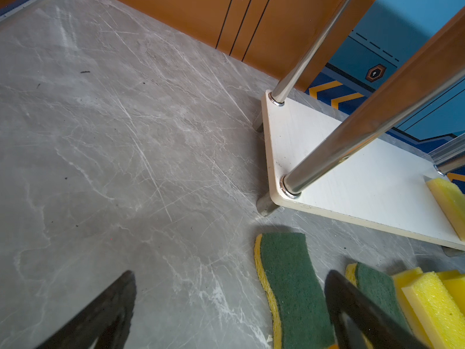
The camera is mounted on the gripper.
lens-to-green sponge @ (303, 329) distance:
7.9 inches
lens-to-yellow sponge @ (449, 331) distance:
10.1 inches
lens-to-thin metal rod @ (286, 84) distance:
11.9 inches
L/R offset from the gripper to the green sponge @ (303, 329):
3.0 inches right
lateral gap from the gripper to the thin metal rod @ (286, 84):
3.5 inches right
sideways offset of the yellow sponge @ (449, 331) from fingertips:
11.3 inches right
Image vertical correction to aim the fingers at the green sponge @ (303, 329):
Down
